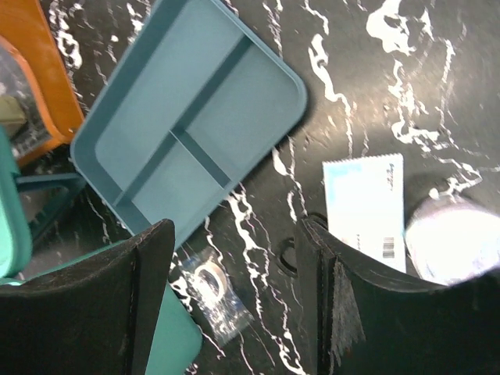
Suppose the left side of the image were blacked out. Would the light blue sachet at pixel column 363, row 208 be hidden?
no
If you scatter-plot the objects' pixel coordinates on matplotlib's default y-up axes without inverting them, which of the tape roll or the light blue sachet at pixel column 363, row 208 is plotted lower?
the light blue sachet
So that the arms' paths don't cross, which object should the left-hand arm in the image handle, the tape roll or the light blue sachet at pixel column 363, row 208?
the tape roll
